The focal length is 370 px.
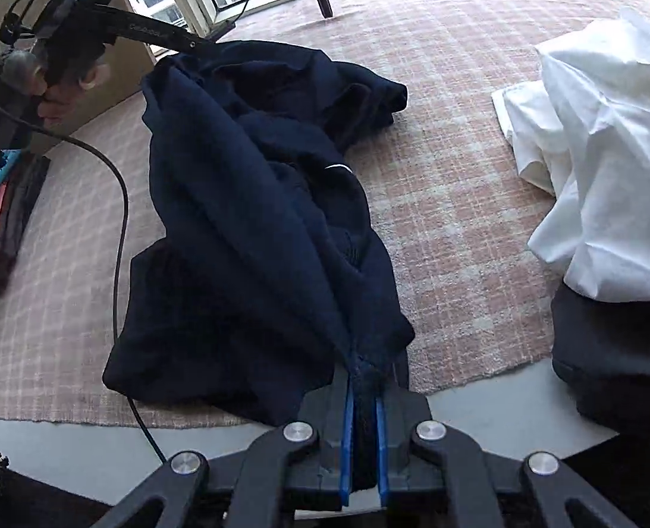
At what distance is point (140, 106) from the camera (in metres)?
0.554

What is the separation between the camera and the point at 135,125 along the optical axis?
52.2cm

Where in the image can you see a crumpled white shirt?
(649, 166)

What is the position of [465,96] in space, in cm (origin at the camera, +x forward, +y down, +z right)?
(36.5, -19.3, 15.7)

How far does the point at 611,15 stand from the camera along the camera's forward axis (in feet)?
1.288

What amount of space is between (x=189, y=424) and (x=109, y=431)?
116 mm

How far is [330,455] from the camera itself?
76 mm

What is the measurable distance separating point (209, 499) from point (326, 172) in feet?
0.707

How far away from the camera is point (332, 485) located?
0.067 metres

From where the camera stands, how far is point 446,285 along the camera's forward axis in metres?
0.273

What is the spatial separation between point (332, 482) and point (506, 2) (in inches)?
27.53

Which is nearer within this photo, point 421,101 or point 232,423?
point 232,423

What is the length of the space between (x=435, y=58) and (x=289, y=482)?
1.608 feet

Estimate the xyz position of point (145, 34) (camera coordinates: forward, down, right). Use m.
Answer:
(0.238, -0.192, -0.158)

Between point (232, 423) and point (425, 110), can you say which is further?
point (425, 110)

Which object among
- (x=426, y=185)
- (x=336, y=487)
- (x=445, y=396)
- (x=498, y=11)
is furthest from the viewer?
(x=498, y=11)

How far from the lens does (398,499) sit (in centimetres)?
6.5

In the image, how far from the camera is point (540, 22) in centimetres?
40.9
